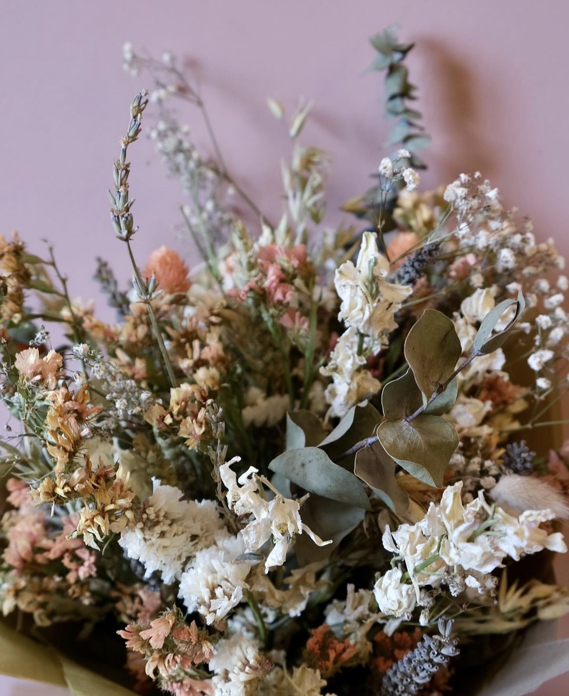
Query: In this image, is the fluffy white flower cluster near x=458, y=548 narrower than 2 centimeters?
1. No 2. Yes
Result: 1.
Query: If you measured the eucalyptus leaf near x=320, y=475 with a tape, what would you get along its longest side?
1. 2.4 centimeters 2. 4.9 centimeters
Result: 2.
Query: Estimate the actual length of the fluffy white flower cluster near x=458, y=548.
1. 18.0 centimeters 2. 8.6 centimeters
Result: 2.
